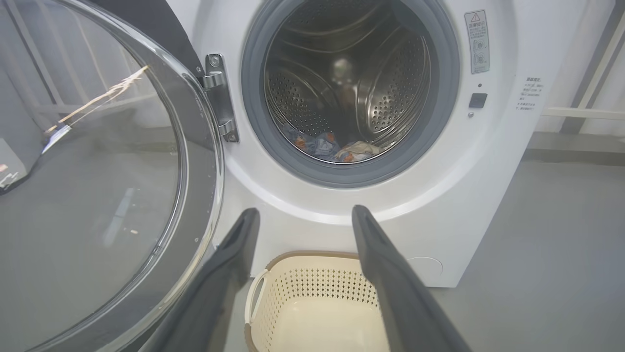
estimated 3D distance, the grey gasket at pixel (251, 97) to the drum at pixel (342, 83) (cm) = 35.4
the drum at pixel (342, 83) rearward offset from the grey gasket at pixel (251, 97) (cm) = 28.1
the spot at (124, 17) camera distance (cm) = 20.5
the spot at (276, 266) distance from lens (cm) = 49.0
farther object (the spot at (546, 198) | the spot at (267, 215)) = spot at (546, 198)
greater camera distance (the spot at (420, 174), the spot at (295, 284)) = spot at (295, 284)
